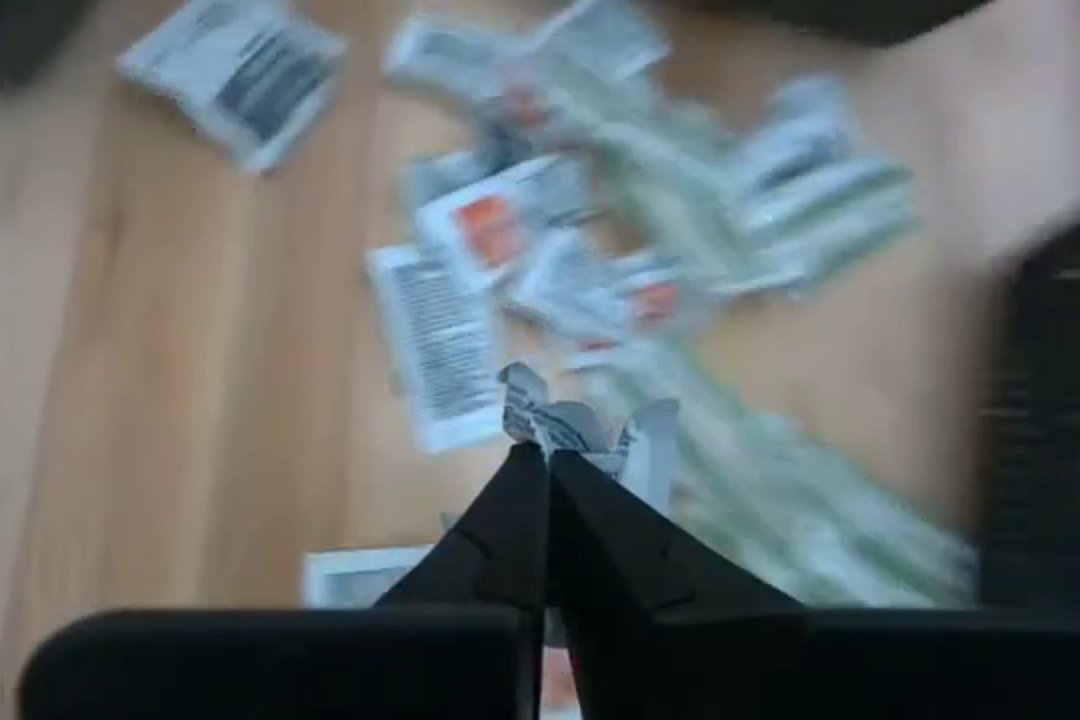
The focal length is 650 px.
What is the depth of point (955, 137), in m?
0.258
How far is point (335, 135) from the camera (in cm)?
20.2
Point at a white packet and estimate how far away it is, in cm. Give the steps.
Position in the image: (437, 321)
Opposite edges: (417, 249), (469, 444)
Span in the image = √((469 − 417)² + (444 − 249)²) = 202 px
Physical span ≈ 6.1 cm
Depth = focal length × physical span / span in the image = 650 × 6.1 / 202 = 19.6 cm
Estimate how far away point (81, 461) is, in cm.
16.9
